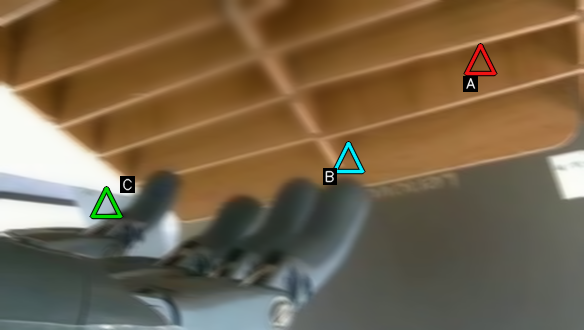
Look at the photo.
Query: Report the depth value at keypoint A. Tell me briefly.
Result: Estimated at 20.2 centimeters.
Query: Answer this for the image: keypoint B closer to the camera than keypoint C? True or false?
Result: True.
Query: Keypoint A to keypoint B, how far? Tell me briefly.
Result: approx 7.0 centimeters
